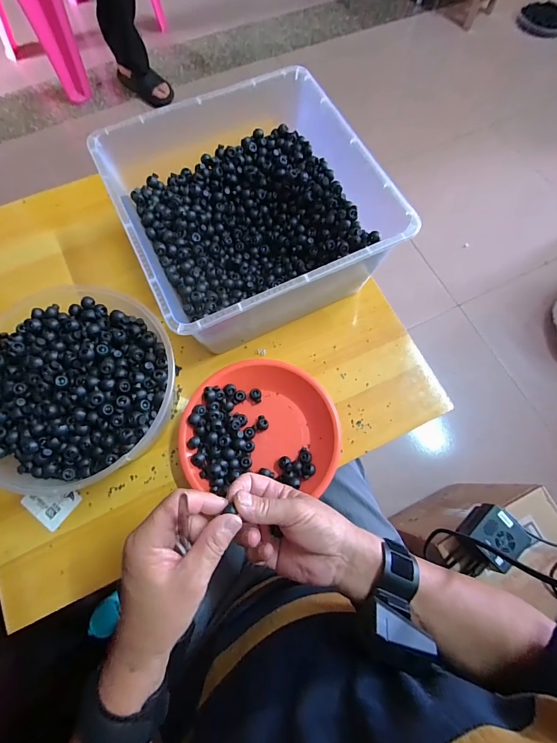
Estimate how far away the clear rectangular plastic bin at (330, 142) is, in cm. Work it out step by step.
Endpoints: (146, 281), (387, 174)
Actual size ≈ 36.0 cm
Size in the image = √((387 - 146)² + (281 - 174)²) = 264 px
Focal length ≈ 340 px
Distance = focal length · actual size / size in the image = 340 · 36.0 / 264 = 46.4 cm
